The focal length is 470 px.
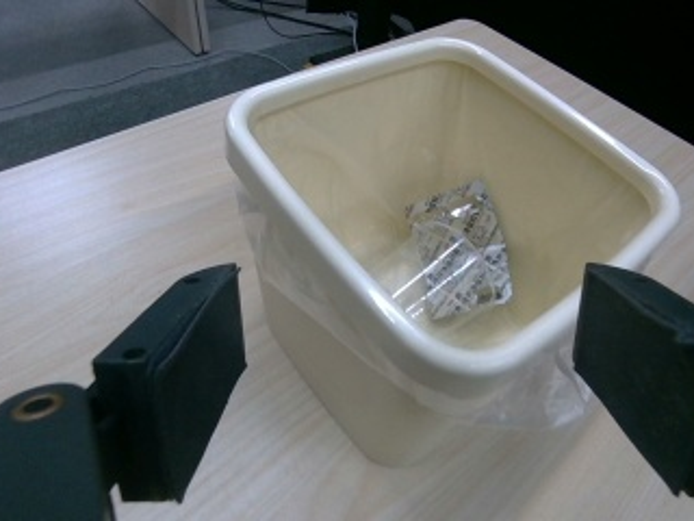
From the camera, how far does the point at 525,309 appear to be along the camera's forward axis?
0.299 meters

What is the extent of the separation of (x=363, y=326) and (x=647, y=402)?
94 millimetres

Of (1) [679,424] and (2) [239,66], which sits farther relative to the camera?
(2) [239,66]

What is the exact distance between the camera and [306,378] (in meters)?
0.283

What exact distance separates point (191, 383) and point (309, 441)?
0.208 meters

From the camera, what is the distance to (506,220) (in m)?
0.288

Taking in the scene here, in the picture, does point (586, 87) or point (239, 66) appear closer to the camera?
point (586, 87)

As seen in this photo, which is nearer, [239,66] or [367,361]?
[367,361]

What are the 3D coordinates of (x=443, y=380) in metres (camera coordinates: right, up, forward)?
(0.030, -0.037, 0.145)

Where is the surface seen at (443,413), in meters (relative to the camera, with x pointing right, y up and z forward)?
(0.037, -0.058, 0.178)

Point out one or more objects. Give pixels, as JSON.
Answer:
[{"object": "crumpled clear printed wrapper", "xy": [458, 255]}]

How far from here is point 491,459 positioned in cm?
26.8

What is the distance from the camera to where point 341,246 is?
161 millimetres

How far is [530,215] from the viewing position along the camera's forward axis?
0.889ft

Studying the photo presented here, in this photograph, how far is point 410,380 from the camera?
0.159 metres

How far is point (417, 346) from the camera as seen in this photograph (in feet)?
0.467

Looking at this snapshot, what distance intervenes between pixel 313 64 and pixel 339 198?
1591 millimetres

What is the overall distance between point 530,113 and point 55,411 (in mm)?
242
